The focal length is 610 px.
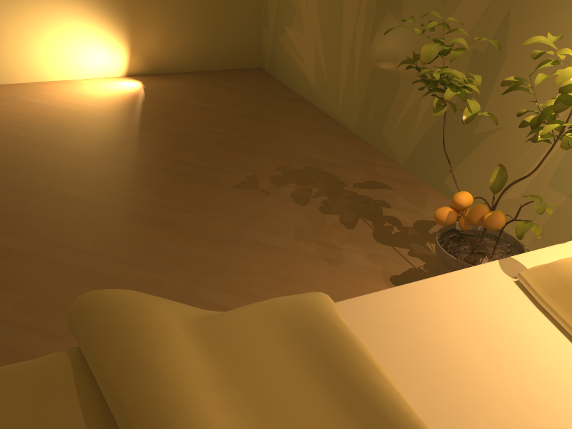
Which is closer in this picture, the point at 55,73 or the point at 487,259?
the point at 487,259

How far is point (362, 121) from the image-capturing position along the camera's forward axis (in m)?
3.08

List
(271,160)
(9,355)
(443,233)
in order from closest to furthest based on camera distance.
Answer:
(9,355), (443,233), (271,160)

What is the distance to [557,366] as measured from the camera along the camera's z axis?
3.74 feet

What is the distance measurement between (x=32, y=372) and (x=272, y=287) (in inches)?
40.4

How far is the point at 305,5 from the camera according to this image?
11.2 ft

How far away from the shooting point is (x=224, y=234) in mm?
2207

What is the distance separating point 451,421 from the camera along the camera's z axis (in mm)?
1005

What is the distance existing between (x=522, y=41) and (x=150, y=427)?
6.06 feet

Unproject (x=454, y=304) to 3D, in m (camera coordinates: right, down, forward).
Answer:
(0.36, 0.19, 1.29)

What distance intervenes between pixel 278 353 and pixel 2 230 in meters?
1.45

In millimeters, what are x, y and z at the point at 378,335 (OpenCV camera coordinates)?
(180, 237, 1185)

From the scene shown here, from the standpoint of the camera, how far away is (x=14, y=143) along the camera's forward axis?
2.76 meters

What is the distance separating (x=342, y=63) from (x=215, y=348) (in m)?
2.36

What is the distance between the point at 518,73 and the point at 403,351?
4.54ft

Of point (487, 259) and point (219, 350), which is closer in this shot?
point (219, 350)

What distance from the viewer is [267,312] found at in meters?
1.16

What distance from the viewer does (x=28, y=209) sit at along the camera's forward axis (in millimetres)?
2264

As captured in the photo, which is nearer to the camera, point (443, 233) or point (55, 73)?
point (443, 233)

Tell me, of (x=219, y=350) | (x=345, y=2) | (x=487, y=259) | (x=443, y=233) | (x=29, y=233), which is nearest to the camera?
(x=219, y=350)

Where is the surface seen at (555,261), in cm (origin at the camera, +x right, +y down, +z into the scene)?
(60, 10, 134)

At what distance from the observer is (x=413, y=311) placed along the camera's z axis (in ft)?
4.13

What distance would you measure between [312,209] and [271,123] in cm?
92
